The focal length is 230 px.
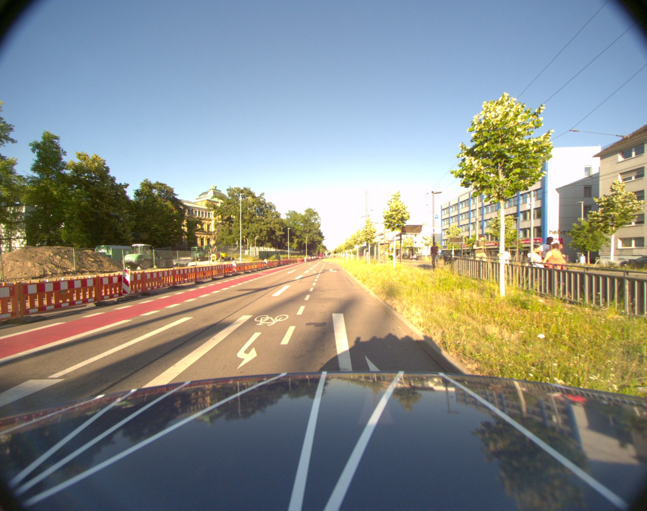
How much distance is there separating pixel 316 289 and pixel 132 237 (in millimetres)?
41826

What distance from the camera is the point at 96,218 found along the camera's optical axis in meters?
38.0

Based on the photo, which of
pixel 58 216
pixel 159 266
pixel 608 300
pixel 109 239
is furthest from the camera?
pixel 109 239

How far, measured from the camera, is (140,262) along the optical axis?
2280 cm

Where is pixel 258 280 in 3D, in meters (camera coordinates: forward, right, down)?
(16.15, -4.69, 1.62)

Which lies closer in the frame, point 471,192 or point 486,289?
point 471,192

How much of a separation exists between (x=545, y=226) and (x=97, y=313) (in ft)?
181

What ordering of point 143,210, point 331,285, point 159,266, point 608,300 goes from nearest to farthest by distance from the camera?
1. point 608,300
2. point 331,285
3. point 159,266
4. point 143,210

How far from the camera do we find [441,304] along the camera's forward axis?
6.69m

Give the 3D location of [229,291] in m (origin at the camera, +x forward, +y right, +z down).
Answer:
(11.28, -4.71, 1.67)

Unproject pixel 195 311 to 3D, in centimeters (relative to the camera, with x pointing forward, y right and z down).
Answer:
(735, -419, 173)

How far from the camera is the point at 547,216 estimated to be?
38632mm

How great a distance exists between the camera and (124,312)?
25.0ft

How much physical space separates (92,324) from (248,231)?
6013cm

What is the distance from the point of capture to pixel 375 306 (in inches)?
280

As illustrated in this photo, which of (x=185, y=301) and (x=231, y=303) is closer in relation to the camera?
(x=231, y=303)

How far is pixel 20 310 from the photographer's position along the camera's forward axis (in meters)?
7.95

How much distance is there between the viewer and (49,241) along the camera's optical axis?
99.9ft

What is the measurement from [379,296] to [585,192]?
5497cm

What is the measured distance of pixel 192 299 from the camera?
31.6 ft

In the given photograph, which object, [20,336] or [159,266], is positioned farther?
[159,266]

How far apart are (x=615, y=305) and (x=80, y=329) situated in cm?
1207

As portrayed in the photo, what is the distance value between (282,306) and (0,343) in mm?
6275
